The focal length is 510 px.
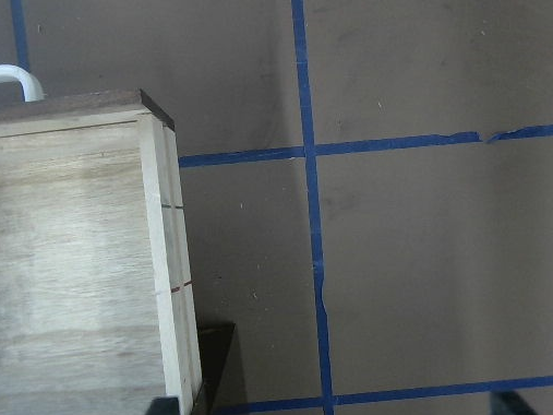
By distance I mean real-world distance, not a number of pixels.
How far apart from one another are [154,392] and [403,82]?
325 millimetres

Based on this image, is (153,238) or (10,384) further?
(10,384)

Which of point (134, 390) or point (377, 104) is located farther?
point (377, 104)

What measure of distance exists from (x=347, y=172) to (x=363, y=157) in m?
0.02

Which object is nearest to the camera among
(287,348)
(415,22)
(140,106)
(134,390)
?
(140,106)

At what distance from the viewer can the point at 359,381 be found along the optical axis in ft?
1.57

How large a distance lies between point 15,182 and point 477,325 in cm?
41.0

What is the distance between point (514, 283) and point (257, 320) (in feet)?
0.80

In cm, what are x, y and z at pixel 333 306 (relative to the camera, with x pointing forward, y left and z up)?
(47.2, -5.3, -9.3)

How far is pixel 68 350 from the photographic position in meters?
0.35

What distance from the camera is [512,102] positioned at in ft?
1.47

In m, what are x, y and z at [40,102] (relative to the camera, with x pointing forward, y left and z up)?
(0.294, 0.134, 0.060)

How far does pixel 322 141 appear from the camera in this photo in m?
0.46

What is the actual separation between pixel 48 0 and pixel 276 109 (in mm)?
217

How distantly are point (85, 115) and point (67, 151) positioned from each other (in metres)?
0.06

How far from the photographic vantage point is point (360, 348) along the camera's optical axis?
47.6 centimetres

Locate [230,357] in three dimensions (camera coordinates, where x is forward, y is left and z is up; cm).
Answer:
(47.8, 4.3, -14.2)

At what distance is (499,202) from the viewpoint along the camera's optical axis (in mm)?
459

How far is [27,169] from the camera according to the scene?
0.36m

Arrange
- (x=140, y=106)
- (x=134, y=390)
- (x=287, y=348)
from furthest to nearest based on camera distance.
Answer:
1. (x=287, y=348)
2. (x=134, y=390)
3. (x=140, y=106)

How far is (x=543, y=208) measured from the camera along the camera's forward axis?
0.46 m

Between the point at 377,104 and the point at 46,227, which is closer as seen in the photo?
the point at 46,227

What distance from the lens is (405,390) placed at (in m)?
0.48
